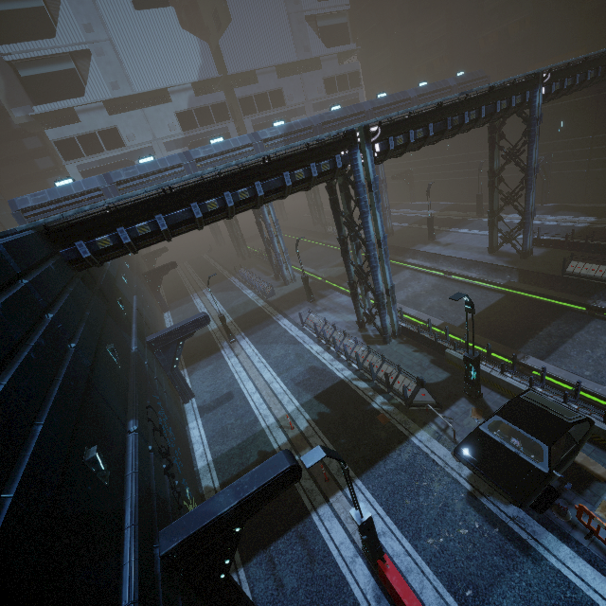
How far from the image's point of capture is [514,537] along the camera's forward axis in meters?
9.22

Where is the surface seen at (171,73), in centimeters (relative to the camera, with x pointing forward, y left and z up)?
(4206, 1821, 3188)

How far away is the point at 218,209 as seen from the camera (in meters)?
12.2

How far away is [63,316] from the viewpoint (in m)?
8.06

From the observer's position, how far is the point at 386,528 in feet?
33.8

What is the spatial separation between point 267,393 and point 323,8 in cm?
6085

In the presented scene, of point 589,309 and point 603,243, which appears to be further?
point 603,243

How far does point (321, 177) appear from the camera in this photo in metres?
13.9

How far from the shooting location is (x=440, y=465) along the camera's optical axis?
38.2 ft

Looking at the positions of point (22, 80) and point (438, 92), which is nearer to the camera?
point (438, 92)

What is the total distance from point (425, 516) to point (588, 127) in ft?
115

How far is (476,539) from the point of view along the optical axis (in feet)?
30.9

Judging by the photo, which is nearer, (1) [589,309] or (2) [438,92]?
(1) [589,309]

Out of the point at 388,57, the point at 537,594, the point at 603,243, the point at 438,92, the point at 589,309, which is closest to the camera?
the point at 537,594

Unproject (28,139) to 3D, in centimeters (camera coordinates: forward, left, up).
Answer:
(4766, 4311, 2569)

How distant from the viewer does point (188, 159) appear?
2388 cm

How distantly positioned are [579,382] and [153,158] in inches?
1154

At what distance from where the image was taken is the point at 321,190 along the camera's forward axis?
69188 millimetres

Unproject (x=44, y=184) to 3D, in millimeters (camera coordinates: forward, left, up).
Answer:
(49969, 42708, 19597)

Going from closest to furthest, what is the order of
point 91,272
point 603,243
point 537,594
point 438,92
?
point 537,594, point 91,272, point 603,243, point 438,92

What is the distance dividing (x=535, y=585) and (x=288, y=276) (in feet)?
94.6

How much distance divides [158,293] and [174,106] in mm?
28729

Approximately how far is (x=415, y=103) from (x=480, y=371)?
29665 millimetres
